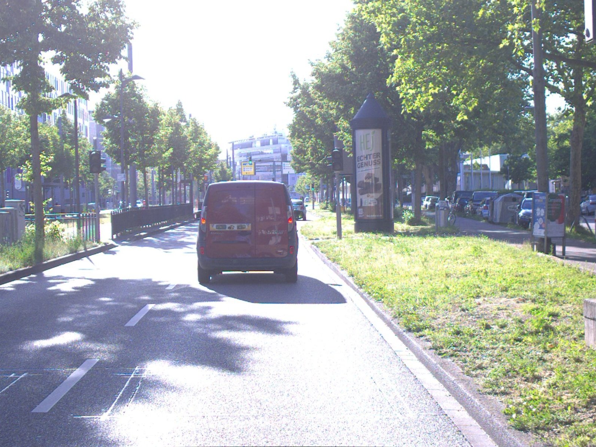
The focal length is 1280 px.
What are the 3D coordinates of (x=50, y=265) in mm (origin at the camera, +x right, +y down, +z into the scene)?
(-5088, 847, 26205)

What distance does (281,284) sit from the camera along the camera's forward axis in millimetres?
21801

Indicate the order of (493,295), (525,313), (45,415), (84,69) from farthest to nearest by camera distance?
(84,69) > (493,295) > (525,313) > (45,415)

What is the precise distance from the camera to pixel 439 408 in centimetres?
920

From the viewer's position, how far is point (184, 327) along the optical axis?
579 inches

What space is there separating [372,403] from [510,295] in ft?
24.2

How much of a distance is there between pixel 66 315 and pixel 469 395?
791 cm

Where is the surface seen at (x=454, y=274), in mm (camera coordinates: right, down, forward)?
(2505, 812, 20508)

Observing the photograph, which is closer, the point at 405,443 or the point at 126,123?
the point at 405,443

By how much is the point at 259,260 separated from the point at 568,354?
417 inches

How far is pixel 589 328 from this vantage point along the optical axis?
40.8ft

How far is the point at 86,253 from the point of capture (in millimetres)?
31462

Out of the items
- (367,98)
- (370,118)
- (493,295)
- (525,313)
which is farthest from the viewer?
(367,98)

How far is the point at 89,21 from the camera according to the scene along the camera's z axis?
3408cm

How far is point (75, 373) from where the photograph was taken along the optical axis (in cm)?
1093

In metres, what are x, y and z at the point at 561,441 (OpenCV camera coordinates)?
(1.50, 1.23, 7.28)

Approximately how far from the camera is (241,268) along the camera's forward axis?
69.6 ft

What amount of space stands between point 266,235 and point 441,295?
205 inches

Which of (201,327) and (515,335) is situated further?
(201,327)

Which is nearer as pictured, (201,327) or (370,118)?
(201,327)

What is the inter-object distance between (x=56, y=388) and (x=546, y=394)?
382 centimetres

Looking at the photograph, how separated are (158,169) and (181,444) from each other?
56811mm

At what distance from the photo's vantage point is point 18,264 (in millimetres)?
24009
